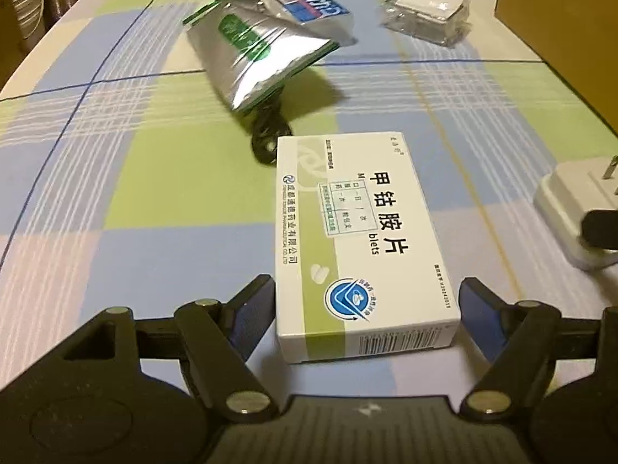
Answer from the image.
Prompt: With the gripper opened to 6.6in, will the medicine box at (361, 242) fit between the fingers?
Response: yes

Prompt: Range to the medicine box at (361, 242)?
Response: 6.6in

